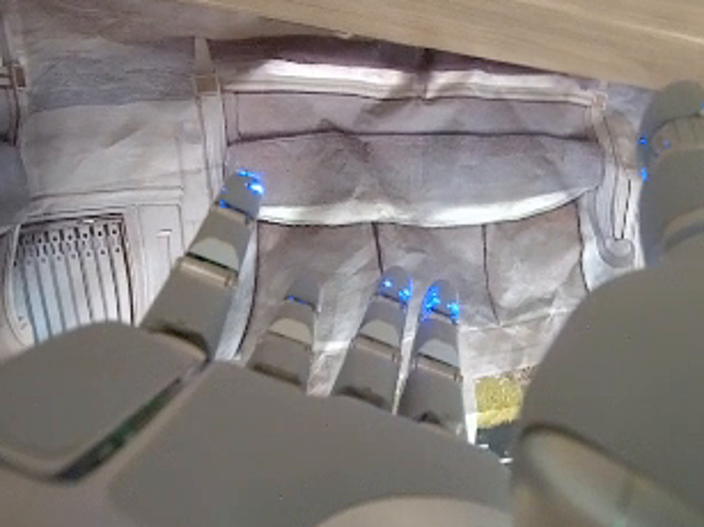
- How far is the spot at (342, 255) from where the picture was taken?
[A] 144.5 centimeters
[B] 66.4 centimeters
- B
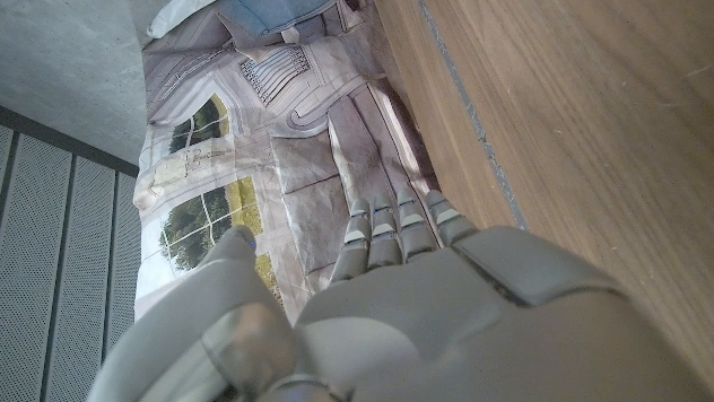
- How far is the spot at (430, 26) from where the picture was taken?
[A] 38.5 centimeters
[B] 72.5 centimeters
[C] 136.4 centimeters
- A
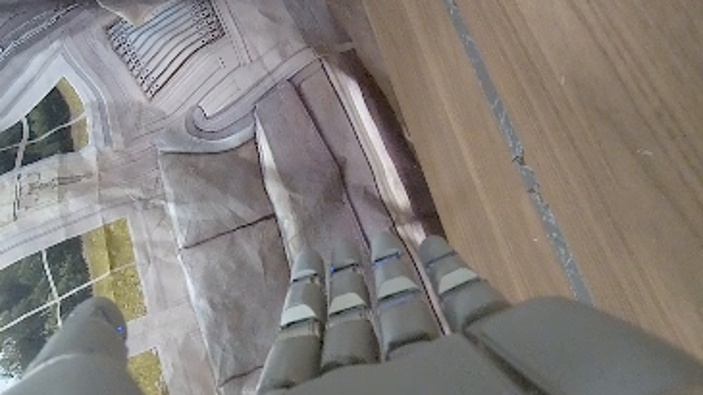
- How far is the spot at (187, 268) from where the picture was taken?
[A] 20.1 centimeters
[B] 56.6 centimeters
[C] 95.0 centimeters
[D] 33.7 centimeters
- B
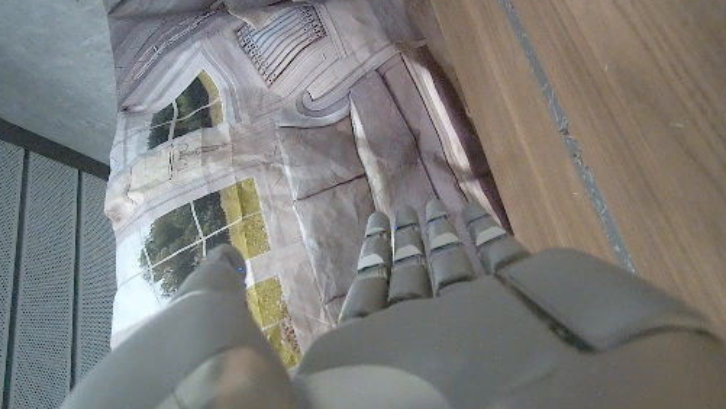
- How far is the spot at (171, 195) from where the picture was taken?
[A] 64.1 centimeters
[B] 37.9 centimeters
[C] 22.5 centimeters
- A
